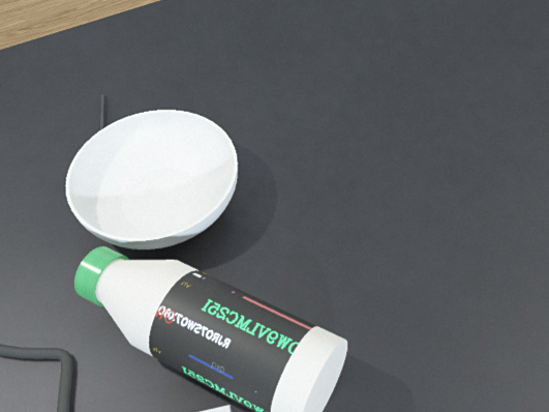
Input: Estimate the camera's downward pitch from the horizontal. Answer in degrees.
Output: roughly 52°
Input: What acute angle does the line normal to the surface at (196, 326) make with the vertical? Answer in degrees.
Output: roughly 22°
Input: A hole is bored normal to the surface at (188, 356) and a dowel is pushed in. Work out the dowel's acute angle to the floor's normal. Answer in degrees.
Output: roughly 58°
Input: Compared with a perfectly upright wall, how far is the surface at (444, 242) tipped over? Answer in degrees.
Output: roughly 90°
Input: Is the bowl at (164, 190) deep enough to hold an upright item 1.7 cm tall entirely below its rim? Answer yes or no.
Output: yes
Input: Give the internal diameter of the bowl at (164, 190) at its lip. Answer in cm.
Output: roughly 10.0 cm
